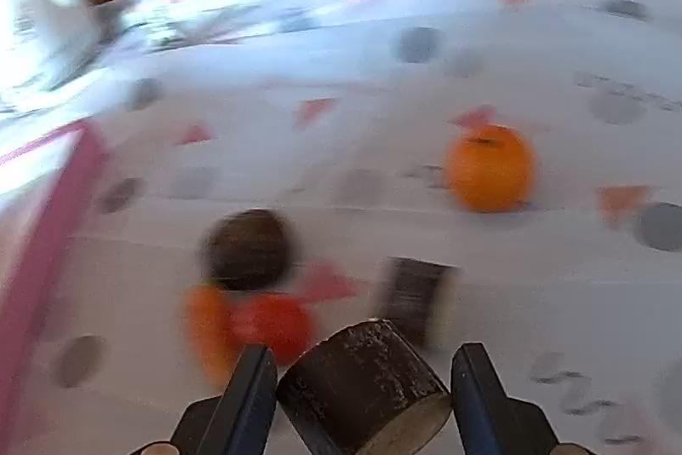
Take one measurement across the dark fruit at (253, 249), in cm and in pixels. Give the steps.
Physical size ≈ 4.0 cm
Endpoints: (204, 249), (292, 249)
Apparent size = 292 - 204 = 88 px
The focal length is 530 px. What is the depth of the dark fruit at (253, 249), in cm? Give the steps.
Distance = focal length · physical size / apparent size = 530 · 4.0 / 88 = 24.1 cm
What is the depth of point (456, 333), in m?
0.191
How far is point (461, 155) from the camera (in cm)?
21.5
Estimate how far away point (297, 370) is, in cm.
10.9
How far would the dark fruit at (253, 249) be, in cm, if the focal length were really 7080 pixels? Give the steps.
Distance = focal length · physical size / apparent size = 7080 · 4.0 / 88 = 321.8 cm
